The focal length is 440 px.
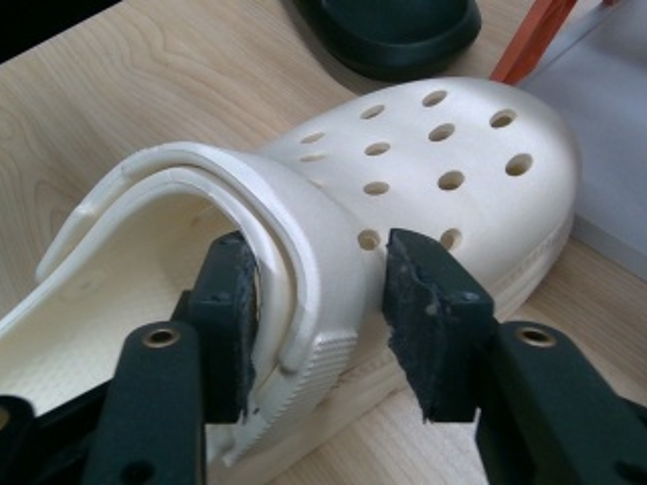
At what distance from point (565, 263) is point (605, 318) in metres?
0.03

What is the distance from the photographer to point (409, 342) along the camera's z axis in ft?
0.28

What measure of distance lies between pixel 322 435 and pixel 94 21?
35.0cm

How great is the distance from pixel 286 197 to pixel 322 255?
15 mm

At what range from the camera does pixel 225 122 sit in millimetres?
254

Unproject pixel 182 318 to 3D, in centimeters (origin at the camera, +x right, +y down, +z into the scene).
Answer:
(-2.5, 1.3, 7.5)

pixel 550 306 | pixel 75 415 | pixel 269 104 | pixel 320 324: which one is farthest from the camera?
pixel 269 104

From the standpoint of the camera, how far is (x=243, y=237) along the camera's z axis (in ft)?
0.31

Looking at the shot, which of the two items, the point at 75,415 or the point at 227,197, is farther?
the point at 227,197

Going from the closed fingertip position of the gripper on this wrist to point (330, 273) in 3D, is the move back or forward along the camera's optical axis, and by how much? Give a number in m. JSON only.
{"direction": "back", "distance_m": 0.024}

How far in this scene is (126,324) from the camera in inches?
6.05

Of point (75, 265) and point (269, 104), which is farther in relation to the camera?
point (269, 104)

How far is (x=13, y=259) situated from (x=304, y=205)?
0.20m

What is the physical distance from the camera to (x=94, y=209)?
0.13 meters

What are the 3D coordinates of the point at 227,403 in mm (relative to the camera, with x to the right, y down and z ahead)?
(-16, 27, 73)

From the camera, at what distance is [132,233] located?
4.93 inches

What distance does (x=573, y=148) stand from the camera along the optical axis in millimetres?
140

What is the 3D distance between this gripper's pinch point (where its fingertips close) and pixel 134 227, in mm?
56

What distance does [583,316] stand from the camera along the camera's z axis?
0.18 m

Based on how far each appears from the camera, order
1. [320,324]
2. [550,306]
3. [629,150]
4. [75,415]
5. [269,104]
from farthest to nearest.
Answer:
[269,104] → [629,150] → [550,306] → [320,324] → [75,415]

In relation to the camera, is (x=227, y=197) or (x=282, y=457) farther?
(x=282, y=457)

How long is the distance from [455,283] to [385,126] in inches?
3.55

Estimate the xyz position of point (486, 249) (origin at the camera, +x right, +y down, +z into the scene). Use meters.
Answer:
(0.041, 0.002, 0.114)

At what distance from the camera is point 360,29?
0.25 m

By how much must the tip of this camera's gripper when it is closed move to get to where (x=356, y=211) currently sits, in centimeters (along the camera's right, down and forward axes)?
(0.9, -1.4, 0.1)

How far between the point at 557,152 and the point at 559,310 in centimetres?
7.5

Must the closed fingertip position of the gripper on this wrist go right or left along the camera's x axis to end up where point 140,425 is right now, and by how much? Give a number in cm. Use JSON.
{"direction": "left", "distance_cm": 2.1}
